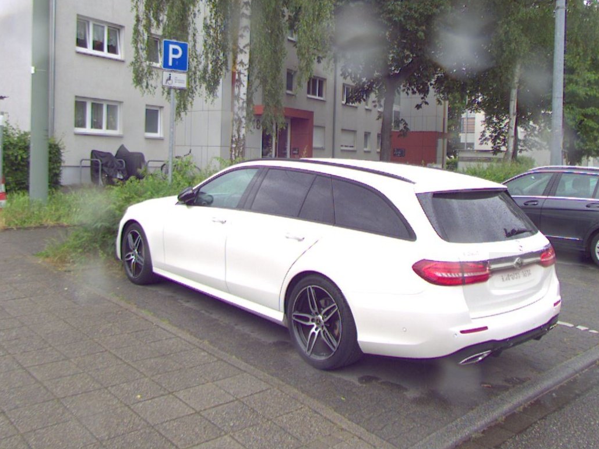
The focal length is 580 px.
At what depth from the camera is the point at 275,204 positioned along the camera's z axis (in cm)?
473

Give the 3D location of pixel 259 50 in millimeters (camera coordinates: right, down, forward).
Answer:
(-886, -3679, 12428)

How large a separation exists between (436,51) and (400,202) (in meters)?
21.9

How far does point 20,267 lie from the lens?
22.0ft

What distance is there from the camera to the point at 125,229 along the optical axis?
666cm

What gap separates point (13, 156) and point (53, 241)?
5539 mm

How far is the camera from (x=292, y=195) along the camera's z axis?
186 inches

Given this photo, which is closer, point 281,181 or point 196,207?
point 281,181

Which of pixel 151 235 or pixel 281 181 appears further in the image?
pixel 151 235

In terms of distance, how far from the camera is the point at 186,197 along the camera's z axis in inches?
219

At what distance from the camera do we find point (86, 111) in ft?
63.5

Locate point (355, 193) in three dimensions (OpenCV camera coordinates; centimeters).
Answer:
(41, -23, 430)

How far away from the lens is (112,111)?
2074 cm

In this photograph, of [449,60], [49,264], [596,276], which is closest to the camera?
[49,264]

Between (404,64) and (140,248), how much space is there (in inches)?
781

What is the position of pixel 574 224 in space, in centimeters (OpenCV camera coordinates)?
(417, -1, 895)

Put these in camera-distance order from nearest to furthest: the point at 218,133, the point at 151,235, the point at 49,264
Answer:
the point at 151,235 < the point at 49,264 < the point at 218,133

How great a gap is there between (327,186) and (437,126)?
125ft

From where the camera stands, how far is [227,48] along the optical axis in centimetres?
1389

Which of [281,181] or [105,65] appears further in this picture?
[105,65]

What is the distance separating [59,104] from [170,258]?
1450 cm

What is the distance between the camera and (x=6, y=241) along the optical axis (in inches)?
318

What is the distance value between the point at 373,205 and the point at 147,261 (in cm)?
310
